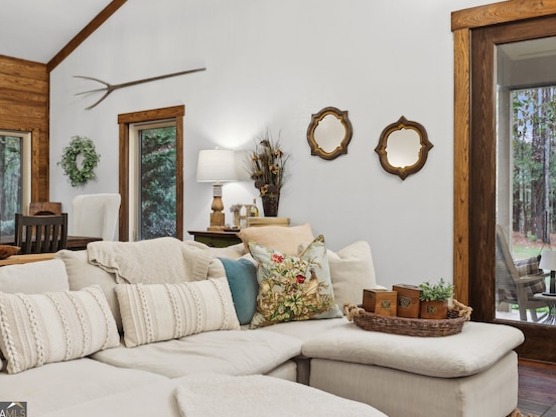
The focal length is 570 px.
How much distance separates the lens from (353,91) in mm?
4449

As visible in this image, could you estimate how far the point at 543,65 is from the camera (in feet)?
12.1

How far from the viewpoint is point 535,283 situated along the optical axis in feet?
12.3

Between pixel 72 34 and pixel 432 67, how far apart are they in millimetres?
4491

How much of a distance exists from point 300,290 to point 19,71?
5309mm

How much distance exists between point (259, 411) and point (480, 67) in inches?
121

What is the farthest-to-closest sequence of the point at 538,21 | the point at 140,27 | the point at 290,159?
the point at 140,27
the point at 290,159
the point at 538,21

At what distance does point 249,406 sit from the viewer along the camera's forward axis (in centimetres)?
169

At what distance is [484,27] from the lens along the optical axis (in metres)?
3.87

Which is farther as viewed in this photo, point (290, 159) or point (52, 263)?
point (290, 159)

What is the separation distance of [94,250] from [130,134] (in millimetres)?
3856

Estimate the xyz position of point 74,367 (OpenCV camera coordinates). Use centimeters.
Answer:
(-75, 59, 213)

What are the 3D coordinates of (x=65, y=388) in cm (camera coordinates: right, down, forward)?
(-70, 60, 191)

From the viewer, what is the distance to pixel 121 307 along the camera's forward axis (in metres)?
2.52

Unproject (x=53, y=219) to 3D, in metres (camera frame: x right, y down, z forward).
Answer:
(-1.66, 0.08, 4.26)

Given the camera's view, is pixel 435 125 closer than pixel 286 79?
Yes

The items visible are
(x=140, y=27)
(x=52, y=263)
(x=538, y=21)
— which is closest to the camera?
(x=52, y=263)

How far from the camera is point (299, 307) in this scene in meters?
2.99

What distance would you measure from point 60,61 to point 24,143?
3.52 feet

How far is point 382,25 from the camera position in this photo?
4294 mm

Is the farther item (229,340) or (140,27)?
(140,27)

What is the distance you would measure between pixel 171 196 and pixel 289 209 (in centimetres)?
171

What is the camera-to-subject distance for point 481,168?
3903 mm
